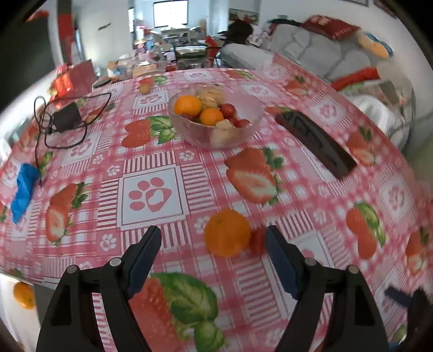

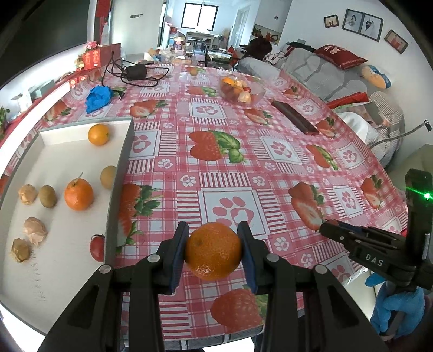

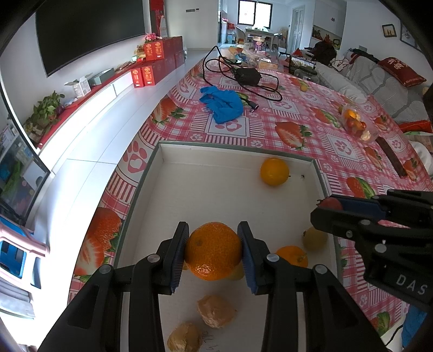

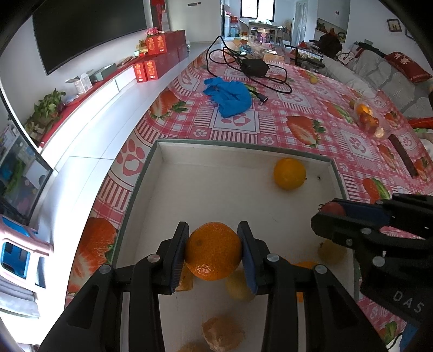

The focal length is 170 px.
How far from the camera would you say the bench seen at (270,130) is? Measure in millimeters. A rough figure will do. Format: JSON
{"answer_mm": 236}
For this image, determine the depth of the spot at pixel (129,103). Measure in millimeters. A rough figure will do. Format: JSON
{"answer_mm": 1382}
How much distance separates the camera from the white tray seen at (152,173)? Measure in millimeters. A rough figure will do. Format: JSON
{"answer_mm": 164}
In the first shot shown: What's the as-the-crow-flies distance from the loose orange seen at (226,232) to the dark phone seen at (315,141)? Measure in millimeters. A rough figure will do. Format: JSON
{"answer_mm": 213}
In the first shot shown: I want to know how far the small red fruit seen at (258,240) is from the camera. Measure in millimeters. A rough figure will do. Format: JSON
{"answer_mm": 124}
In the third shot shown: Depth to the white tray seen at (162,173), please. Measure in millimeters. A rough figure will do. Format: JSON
{"answer_mm": 210}
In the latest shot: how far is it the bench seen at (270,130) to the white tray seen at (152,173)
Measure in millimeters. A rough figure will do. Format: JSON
{"answer_mm": 184}
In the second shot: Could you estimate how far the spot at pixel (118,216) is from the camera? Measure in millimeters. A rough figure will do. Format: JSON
{"answer_mm": 154}
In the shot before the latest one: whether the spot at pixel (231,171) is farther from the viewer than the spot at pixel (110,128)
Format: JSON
{"answer": false}
